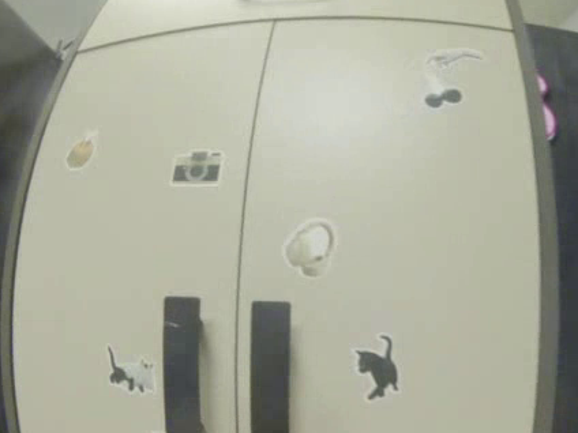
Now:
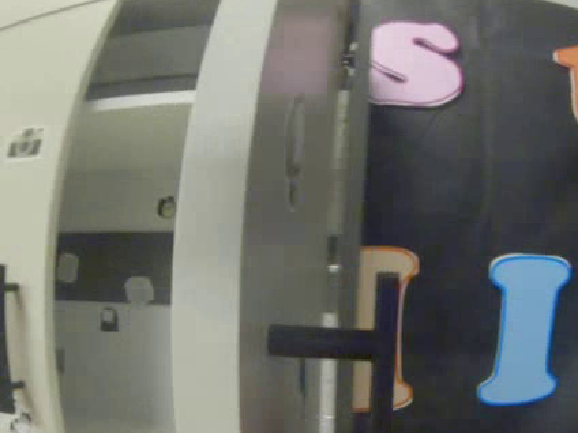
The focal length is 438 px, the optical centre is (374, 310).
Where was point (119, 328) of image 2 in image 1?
hidden
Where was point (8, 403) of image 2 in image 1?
out of view
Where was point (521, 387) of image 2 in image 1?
out of view
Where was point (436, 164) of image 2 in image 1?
hidden
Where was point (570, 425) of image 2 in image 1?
out of view
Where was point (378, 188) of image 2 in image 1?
hidden
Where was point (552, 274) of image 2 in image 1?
out of view
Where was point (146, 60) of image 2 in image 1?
hidden
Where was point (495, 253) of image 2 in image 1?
out of view
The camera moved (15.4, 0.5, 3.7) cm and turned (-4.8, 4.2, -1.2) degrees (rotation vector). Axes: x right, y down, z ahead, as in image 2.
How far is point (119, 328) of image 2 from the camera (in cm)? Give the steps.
Same point in image 1: hidden, so can't triangulate
Depth by eye ≈ 61.4 cm
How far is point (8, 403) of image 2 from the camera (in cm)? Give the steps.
Same point in image 1: out of view, so can't triangulate
Depth by eye ≈ 27.9 cm
